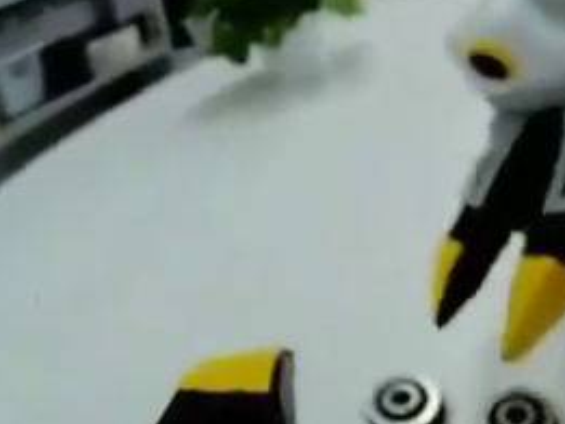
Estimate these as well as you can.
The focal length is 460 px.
> what depth is pixel <377, 355> at
Its depth is about 29.7 cm.
> What distance is pixel <221, 234> from the camera at?
I'd estimate 49.3 cm.
> Tell me how far it is between pixel <498, 27> and pixel <221, 234>.
That's roughly 37.0 cm.
> Compute the depth of pixel <498, 27> in camera coordinates.
The camera is 17.8 cm from pixel <498, 27>.
> What's the straight distance from pixel <258, 72> over to pixel <163, 340>?
79.2 cm or so.
> If I'm looking through this camera, how far away is pixel <79, 50>?
It's about 215.1 cm away.
> Need the farther of pixel <98, 98> and pixel <258, 72> from the camera.
I think pixel <98, 98>.
